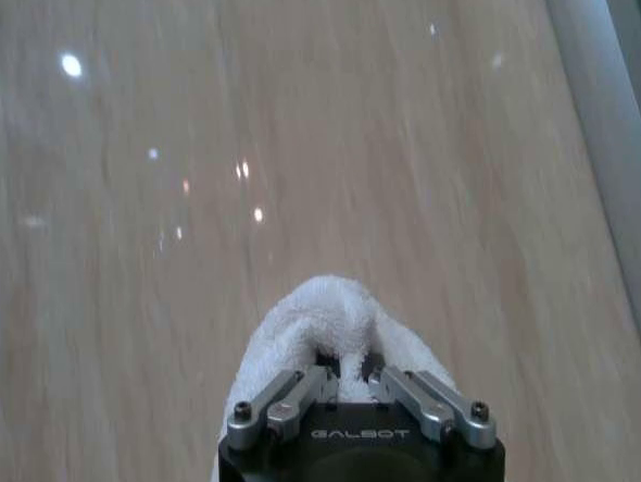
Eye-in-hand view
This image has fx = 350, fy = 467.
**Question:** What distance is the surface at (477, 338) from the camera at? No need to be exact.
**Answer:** 25 cm

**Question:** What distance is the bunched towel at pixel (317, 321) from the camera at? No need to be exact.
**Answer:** 20 cm

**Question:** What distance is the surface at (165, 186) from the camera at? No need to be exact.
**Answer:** 26 cm

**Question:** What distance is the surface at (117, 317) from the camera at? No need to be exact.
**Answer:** 25 cm

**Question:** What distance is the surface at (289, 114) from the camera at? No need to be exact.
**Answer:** 27 cm

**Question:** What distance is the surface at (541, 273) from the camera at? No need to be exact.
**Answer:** 26 cm

